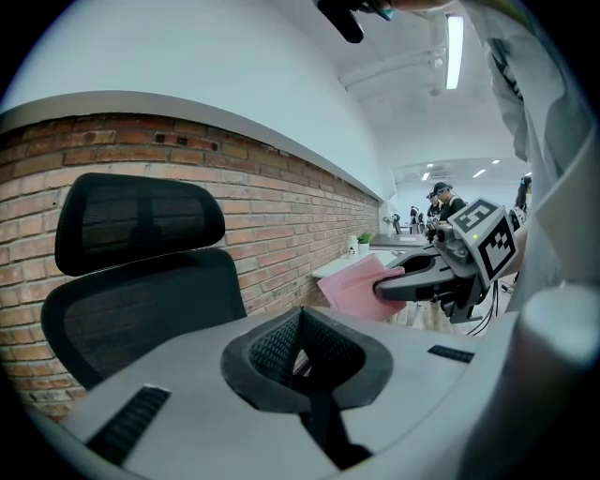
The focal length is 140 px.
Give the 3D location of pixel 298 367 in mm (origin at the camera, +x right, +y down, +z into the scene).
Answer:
(14, 913, 806)

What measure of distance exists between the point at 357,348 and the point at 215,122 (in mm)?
660

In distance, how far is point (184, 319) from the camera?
29.9cm

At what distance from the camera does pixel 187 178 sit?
39.9 cm

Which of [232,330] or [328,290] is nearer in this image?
[232,330]

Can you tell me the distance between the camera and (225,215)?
513 mm

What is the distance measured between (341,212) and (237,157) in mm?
980

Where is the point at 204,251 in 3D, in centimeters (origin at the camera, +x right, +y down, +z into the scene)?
(-31.2, 4.3, 43.2)

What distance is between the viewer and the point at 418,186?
3589 millimetres

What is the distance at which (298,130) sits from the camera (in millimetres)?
596

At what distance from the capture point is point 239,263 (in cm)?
55.5

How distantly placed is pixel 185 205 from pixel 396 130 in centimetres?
353.0

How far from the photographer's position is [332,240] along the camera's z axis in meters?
1.111

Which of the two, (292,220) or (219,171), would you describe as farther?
(292,220)

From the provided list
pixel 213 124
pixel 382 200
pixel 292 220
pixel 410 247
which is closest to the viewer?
pixel 213 124

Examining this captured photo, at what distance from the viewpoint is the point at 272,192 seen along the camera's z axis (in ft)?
2.236

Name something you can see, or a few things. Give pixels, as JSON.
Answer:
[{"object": "chair", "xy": [141, 280]}]

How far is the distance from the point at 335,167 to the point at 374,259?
93.4 cm
